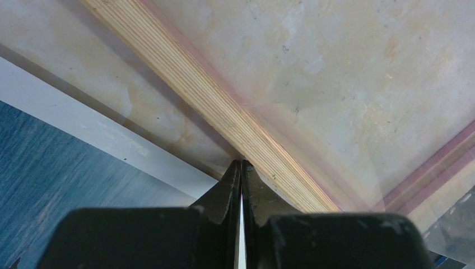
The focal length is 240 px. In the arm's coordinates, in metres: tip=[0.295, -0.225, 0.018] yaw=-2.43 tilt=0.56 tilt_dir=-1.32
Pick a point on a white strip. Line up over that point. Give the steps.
White strip: pixel (27, 93)
Spot straight below the gripper: (240, 163)
Gap right in the image ≈ -0.098 m
Gap up in the image ≈ 0.050 m
Image right, in the arm's axes = (cos(yaw), sin(yaw)) = (cos(-2.43), sin(-2.43)) = (-0.757, -0.653)
Image up, in the arm's axes = (-sin(yaw), cos(yaw)) = (0.653, -0.757)
Move = gap right × image right + gap up × image up = -0.098 × (-0.757, -0.653) + 0.050 × (0.653, -0.757) = (0.107, 0.026) m
Goal = tip + move = (0.295, -0.225) + (0.107, 0.026) = (0.402, -0.199) m
Length of the move = √(0.107² + 0.026²) = 0.110 m
Lined up to begin with (within 0.02 m)? 0.110 ≥ 0.02, so no
